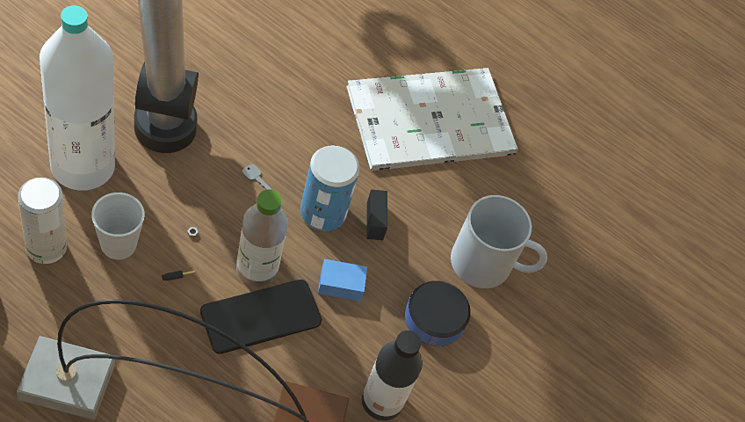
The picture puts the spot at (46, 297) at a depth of 1.54 m.
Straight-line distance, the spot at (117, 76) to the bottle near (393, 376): 0.65 m.
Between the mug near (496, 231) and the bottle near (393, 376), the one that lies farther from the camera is the mug.
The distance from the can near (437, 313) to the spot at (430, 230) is 0.15 m.
